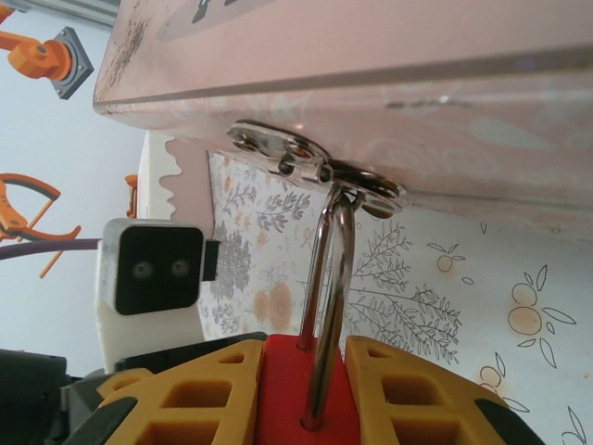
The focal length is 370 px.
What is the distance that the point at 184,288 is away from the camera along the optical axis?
0.588ft

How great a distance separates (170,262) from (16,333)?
1.908ft

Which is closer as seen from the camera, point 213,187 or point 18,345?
point 213,187

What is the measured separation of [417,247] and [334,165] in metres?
0.140

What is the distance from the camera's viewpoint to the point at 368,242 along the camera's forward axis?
22.9 cm

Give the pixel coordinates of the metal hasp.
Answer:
[307,167]

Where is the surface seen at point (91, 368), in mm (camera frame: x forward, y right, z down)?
(625, -356, 254)

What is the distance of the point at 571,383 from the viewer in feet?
0.420

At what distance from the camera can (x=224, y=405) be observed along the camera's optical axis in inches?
2.41

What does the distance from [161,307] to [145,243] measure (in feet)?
0.106

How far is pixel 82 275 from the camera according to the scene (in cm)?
62.3

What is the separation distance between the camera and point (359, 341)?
8.6 cm

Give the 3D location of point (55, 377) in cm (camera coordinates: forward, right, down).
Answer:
(20.0, -13.4, 8.6)

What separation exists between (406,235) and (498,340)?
6.9 centimetres

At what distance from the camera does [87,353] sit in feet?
2.046

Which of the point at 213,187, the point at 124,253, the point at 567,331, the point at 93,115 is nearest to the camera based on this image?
the point at 567,331

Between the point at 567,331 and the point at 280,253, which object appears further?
the point at 280,253

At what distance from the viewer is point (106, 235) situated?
0.545 feet
